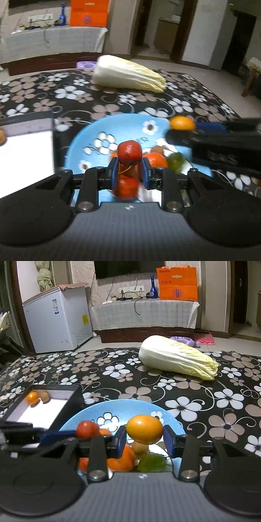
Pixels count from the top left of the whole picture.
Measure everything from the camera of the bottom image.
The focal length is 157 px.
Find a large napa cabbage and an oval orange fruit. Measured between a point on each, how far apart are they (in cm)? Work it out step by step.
Large napa cabbage: pixel (177, 357), depth ≈ 35.4 cm
Oval orange fruit: pixel (144, 429), depth ≈ 13.0 cm
Difference in the image plane ≈ 13.5 cm
Depth difference = 35.4 - 13.0 = 22.4 cm
Distance = sqrt(difference in the image plane^2 + depth difference^2) = sqrt(13.5^2 + 22.4^2) = 26.2 cm
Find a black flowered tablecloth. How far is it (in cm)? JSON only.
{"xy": [236, 409], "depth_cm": 27.5}
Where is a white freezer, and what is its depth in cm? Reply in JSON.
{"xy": [57, 318], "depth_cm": 155.4}
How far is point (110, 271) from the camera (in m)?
1.607
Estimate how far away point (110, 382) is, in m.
0.385
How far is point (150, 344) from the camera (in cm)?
37.3
